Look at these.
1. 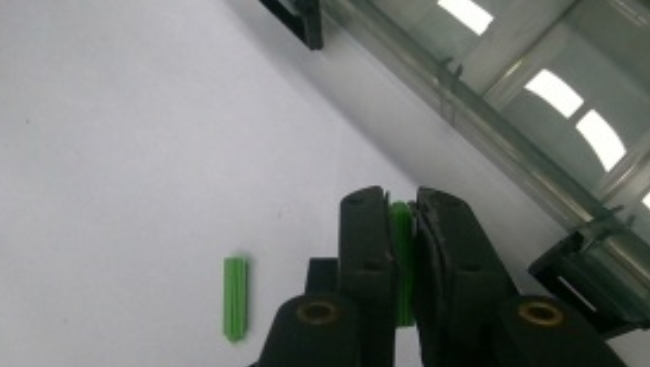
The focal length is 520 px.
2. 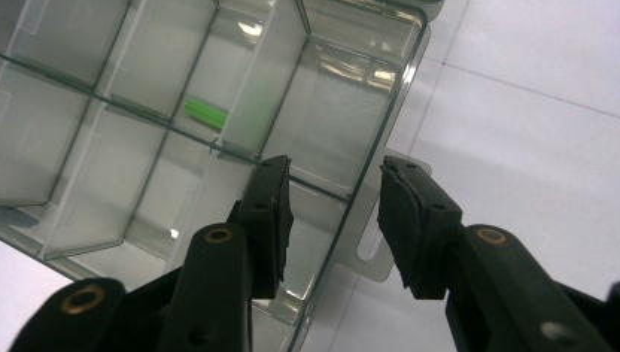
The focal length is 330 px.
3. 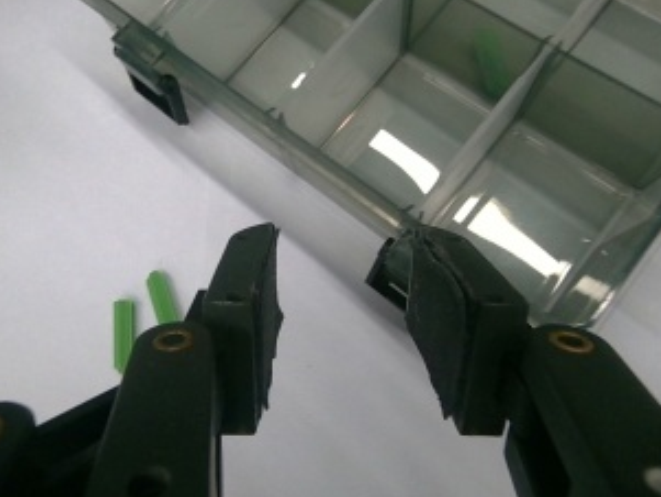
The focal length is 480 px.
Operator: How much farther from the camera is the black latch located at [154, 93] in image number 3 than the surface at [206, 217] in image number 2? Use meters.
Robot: 0.047 m
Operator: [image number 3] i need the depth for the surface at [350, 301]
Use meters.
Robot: 0.162 m
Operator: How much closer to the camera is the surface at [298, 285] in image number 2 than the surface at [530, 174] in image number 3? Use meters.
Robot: 0.025 m
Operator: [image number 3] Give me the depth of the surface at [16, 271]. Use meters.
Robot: 0.176 m
